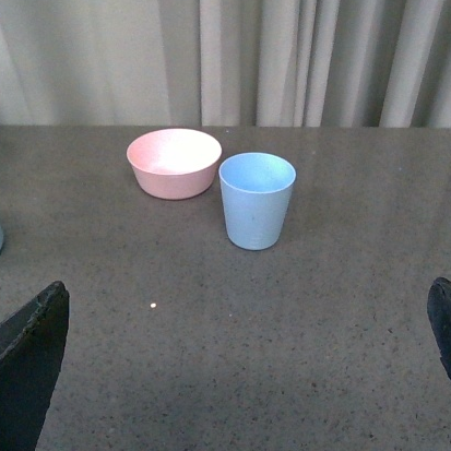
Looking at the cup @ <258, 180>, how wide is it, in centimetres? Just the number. 6.6
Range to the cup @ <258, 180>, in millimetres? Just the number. 487
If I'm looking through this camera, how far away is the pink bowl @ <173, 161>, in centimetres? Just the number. 61.9
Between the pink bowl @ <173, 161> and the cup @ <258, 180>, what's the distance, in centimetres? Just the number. 17.2
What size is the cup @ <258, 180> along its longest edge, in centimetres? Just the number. 10.7
